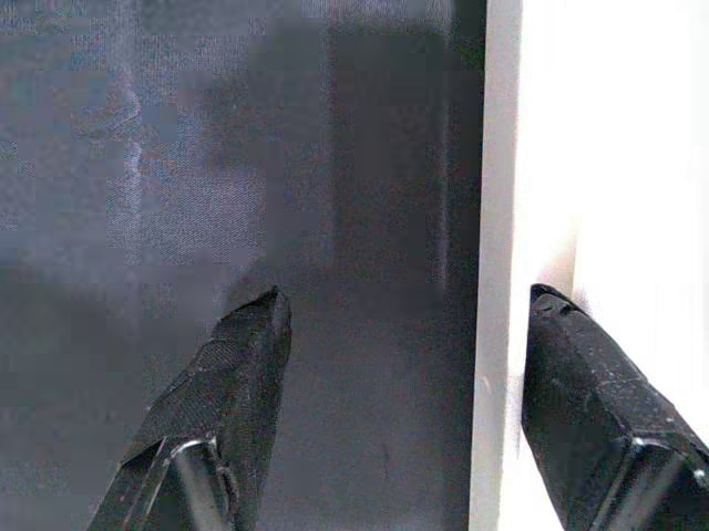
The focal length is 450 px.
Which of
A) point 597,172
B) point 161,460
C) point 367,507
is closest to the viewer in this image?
point 161,460

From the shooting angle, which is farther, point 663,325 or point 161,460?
point 663,325

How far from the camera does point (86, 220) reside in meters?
0.12

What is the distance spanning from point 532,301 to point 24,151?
12.6cm

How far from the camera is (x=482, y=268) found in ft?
0.28

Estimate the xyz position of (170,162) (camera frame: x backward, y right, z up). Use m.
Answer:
(-0.114, -0.047, 0.026)

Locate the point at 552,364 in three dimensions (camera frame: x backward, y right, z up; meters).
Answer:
(-0.077, 0.033, -0.017)

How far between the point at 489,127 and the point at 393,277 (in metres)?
0.05

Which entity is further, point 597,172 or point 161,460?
point 597,172

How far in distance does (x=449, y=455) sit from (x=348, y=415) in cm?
3.2

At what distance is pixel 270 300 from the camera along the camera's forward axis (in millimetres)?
92

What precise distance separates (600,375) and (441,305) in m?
0.06

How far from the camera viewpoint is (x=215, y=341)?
3.11 inches

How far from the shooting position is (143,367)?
0.12m

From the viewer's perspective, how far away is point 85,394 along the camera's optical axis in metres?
0.13

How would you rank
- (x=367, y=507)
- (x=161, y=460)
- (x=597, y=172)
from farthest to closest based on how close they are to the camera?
(x=367, y=507) > (x=597, y=172) > (x=161, y=460)

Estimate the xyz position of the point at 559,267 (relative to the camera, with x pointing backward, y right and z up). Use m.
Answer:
(-0.099, 0.045, -0.001)

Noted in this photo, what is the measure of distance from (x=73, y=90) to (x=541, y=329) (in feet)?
0.40

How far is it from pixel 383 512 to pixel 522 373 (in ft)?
0.26

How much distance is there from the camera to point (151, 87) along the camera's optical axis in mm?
110

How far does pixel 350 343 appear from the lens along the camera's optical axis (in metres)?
0.12

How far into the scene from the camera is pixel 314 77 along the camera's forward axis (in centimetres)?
11.0

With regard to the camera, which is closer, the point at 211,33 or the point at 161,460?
the point at 161,460
